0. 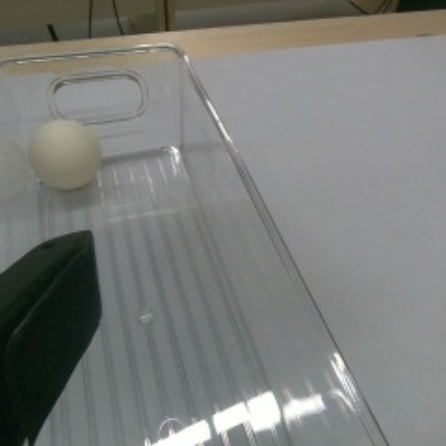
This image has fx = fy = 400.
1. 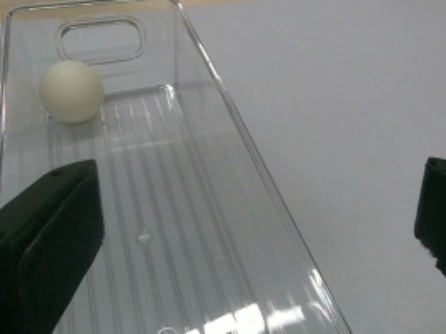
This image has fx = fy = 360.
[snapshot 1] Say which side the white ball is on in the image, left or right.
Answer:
Left.
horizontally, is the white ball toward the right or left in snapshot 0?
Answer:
Left.
